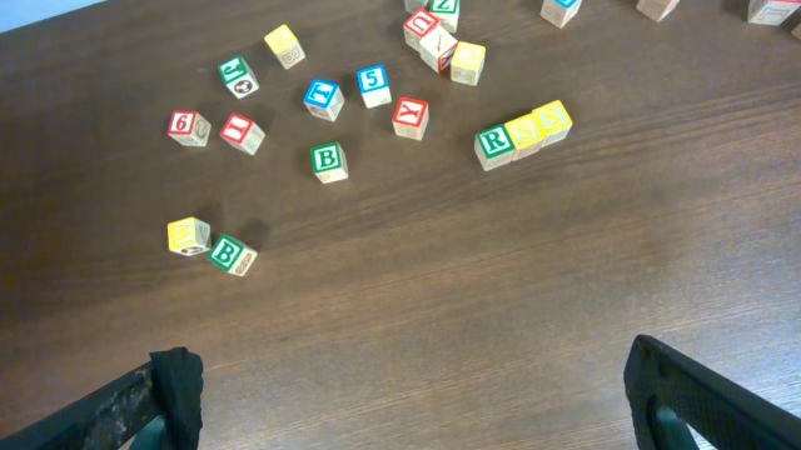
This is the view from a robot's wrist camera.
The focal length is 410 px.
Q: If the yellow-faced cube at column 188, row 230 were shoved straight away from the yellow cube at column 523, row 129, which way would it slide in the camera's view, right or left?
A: Left
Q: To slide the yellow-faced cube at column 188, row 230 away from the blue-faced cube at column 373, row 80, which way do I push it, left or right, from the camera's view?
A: Left
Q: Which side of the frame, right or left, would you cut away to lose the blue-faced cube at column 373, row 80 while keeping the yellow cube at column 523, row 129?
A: Left
